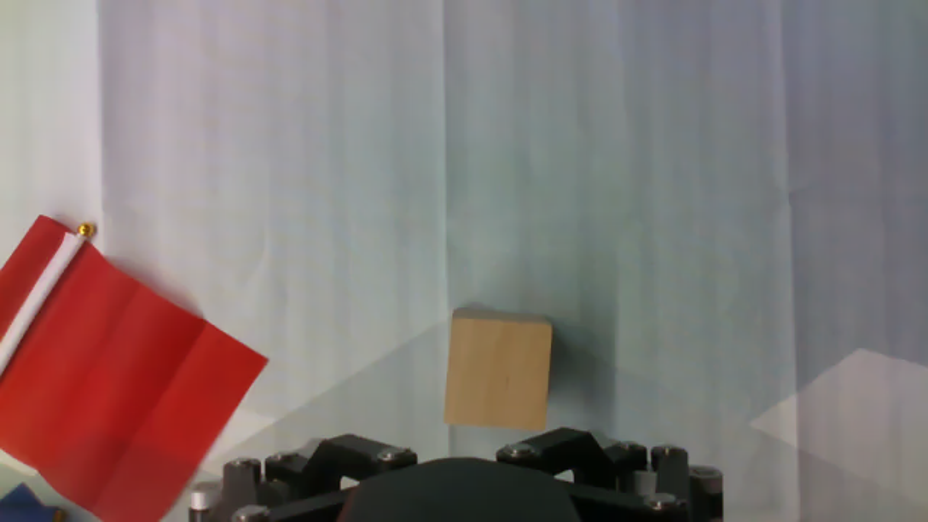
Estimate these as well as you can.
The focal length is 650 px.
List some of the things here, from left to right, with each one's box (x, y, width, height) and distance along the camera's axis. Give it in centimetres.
- red flag: [0, 216, 267, 306]; 41.8 cm
- wooden block: [445, 309, 107, 122]; 36.8 cm

